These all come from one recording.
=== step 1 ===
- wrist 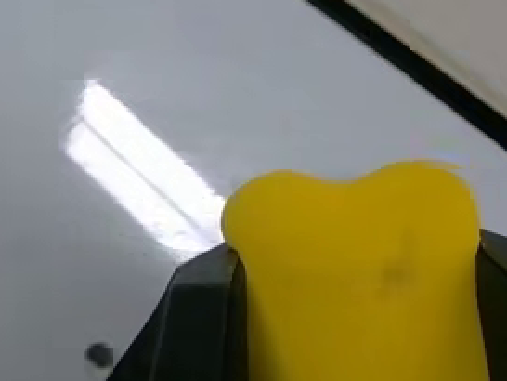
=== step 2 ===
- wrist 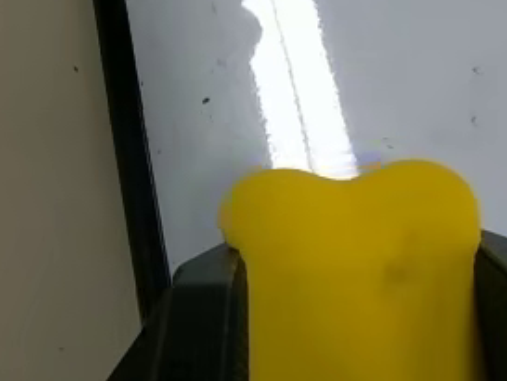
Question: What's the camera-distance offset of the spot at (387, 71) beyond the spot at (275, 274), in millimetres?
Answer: 31

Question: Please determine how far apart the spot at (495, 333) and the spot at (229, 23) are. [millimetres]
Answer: 66

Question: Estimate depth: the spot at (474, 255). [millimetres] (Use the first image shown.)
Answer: 92

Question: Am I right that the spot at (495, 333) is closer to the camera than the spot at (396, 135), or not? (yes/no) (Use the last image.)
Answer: yes

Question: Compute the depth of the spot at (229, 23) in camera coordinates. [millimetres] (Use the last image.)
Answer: 119

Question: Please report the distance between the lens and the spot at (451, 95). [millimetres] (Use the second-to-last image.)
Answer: 139

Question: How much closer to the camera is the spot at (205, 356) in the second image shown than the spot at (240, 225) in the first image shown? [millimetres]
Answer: 31

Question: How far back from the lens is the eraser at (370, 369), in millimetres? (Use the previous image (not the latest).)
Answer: 87

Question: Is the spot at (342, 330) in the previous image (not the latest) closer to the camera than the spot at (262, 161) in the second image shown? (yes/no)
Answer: yes

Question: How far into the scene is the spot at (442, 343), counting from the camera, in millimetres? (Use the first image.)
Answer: 88

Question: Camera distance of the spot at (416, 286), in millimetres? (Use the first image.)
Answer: 90

